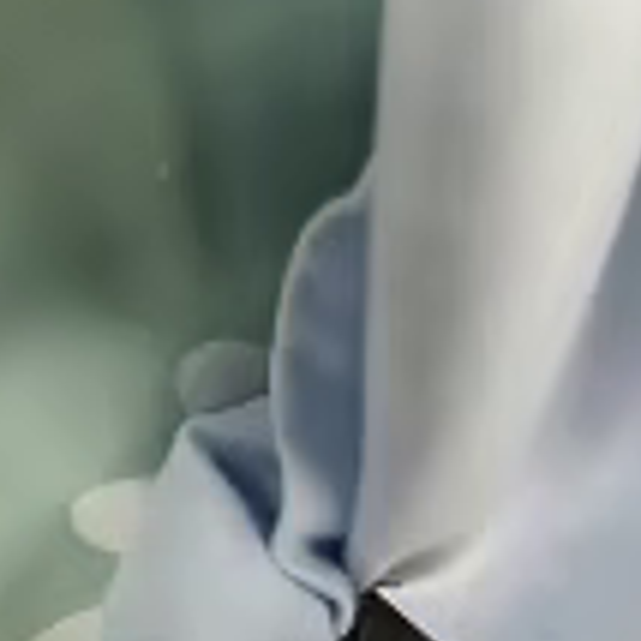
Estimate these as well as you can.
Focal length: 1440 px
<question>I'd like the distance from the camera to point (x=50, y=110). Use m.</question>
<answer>0.121 meters.</answer>
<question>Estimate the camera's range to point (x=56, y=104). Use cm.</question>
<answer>Roughly 12.1 centimeters.</answer>
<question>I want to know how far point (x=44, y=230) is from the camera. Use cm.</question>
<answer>Maybe 12.8 centimeters.</answer>
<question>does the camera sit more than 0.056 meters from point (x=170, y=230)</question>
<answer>Yes</answer>
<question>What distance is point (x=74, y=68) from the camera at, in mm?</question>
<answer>Point (x=74, y=68) sits about 120 millimeters away.</answer>
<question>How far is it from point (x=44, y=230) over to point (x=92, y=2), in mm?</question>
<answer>Roughly 21 millimeters.</answer>
